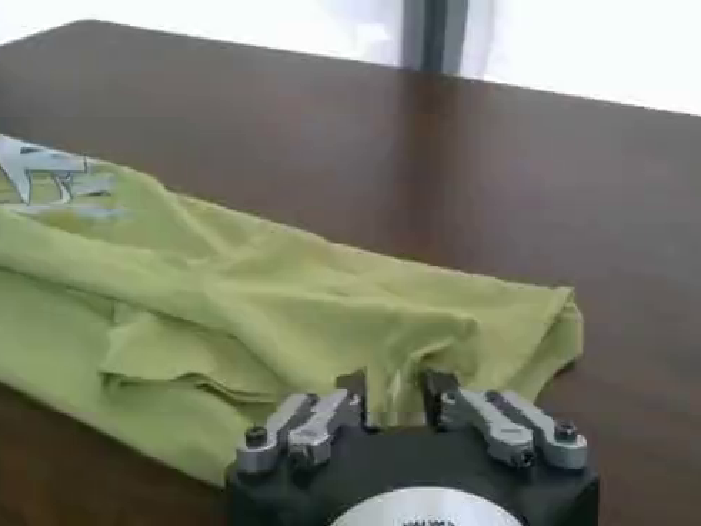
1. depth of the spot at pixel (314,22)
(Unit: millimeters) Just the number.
761
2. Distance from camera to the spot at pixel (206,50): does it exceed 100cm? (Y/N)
N
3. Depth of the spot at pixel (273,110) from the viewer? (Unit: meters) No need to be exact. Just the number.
0.54
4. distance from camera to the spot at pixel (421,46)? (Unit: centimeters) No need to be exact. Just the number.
73
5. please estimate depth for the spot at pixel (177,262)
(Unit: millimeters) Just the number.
320
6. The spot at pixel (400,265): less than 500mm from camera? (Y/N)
Y
